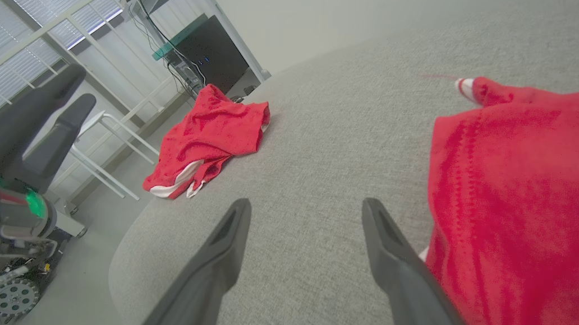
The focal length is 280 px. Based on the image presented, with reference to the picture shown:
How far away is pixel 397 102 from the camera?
0.227m

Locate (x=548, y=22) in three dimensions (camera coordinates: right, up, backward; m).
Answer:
(0.195, 0.106, -0.199)

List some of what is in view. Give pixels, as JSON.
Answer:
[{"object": "garment", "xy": [548, 208]}]

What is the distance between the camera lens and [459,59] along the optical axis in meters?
0.225

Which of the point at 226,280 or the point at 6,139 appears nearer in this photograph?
the point at 226,280

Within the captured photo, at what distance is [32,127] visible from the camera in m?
0.157

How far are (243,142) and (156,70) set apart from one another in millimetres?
2787

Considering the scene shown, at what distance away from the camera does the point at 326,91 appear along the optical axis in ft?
1.074

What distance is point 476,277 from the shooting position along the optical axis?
0.085 m

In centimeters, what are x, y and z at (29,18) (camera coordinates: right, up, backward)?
(-201.1, 111.9, -220.5)

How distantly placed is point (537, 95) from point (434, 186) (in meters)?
0.061

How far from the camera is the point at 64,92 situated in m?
0.173

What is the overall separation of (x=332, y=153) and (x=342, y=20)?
0.657m

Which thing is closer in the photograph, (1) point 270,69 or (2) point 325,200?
(2) point 325,200

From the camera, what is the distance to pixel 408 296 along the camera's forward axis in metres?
0.065

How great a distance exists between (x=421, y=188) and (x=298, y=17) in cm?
81.0

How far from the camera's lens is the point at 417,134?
0.187 meters

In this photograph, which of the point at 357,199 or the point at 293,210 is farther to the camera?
the point at 293,210
